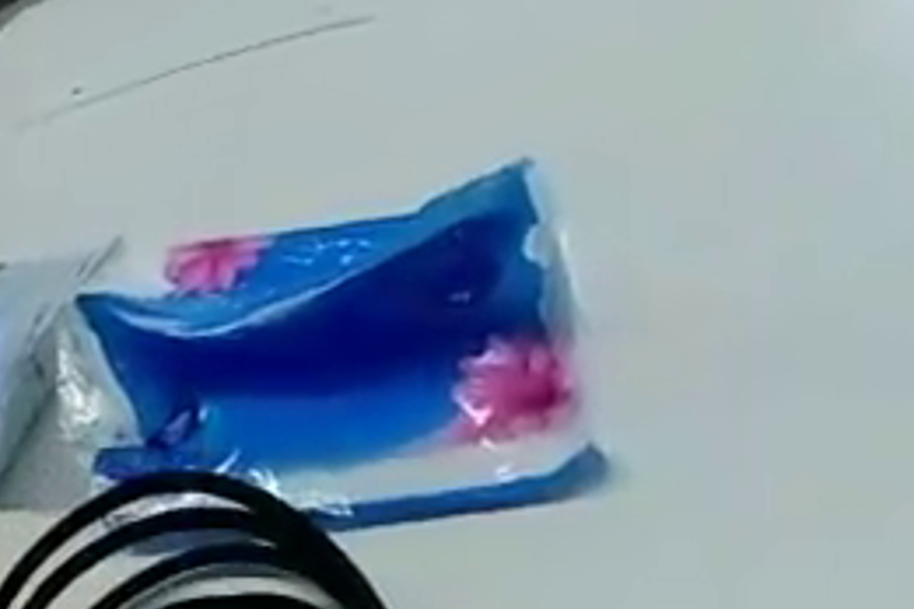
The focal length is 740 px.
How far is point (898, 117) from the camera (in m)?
0.210
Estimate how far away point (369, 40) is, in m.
0.363
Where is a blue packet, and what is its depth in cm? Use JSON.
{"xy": [379, 369], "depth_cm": 18.9}
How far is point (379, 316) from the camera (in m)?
0.182
